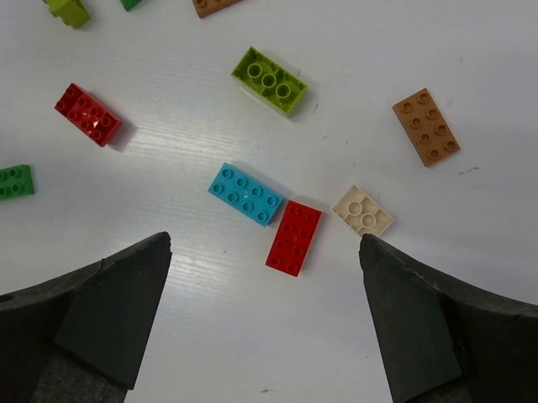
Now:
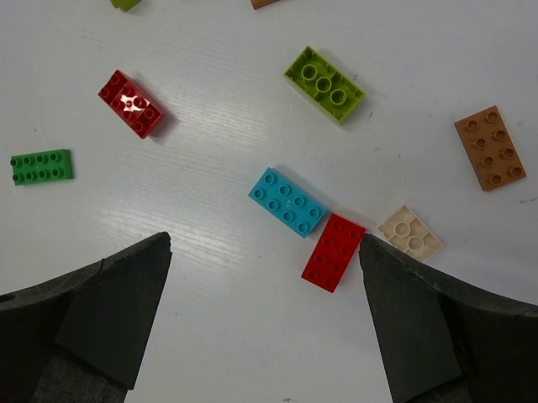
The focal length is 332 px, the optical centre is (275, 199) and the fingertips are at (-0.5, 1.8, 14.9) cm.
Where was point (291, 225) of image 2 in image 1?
[250, 215]
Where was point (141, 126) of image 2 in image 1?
[99, 134]
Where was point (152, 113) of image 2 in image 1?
[109, 121]
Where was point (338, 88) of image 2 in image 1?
[282, 83]
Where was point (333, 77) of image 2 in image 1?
[277, 73]
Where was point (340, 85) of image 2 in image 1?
[284, 80]
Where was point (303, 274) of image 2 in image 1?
[267, 261]
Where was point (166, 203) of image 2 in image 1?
[129, 208]
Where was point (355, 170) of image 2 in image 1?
[306, 158]
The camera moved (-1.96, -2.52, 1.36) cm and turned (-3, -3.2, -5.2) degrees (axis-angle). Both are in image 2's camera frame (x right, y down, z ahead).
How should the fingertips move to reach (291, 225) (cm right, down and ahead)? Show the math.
Match in image 1: (250, 215)
Lens distortion: small
With the camera's turn undone = (250, 215) rotated by (3, 3.2, 5.2) degrees = (268, 196)
Parallax in y = 196 - 225 = -29 px
Pixels from centre = 196 - 199 = -3 px
Depth = (focal length × move down - pixels from centre × move ahead) / parallax = (332 × (-2.52) - (-3) × 1.36) / (-29) = (-836.64 - (-4.08)) / (-29) = -832.56 / (-29) = 28.7 cm
Right of the camera = (x - centre x) × depth / focal length = (291 - 275) × 28.7 / 332 = 1.4 cm
Down from the camera = (y - centre y) × depth / focal length = (225 - 199) × 28.7 / 332 = 2.2 cm
Offset = (right, down, depth) - fingertips = (1.4, 2.2, 28.7) - (-0.5, 1.8, 14.9) = (1.9, 0.4, 13.8) cm
Would the fingertips close on that exact spot? no
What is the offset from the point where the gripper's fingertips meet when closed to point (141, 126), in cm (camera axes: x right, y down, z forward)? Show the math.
Match in image 1: (99, 134)
Lens distortion: small
With the camera's turn undone = (99, 134) rotated by (3, 3.2, 5.2) degrees = (127, 103)
Parallax in y = 103 - 126 = -23 px
Pixels from centre = 103 - 199 = -96 px
Depth = (focal length × move down - pixels from centre × move ahead) / parallax = (332 × (-2.52) - (-96) × 1.36) / (-23) = (-836.64 - (-130.56)) / (-23) = -706.08 / (-23) = 30.7 cm
Right of the camera = (x - centre x) × depth / focal length = (141 - 275) × 30.7 / 332 = -12.4 cm
Down from the camera = (y - centre y) × depth / focal length = (126 - 199) × 30.7 / 332 = -6.8 cm
Offset = (right, down, depth) - fingertips = (-12.4, -6.8, 30.7) - (-0.5, 1.8, 14.9) = (-11.9, -8.6, 15.8) cm
Would the fingertips close on that exact spot? no
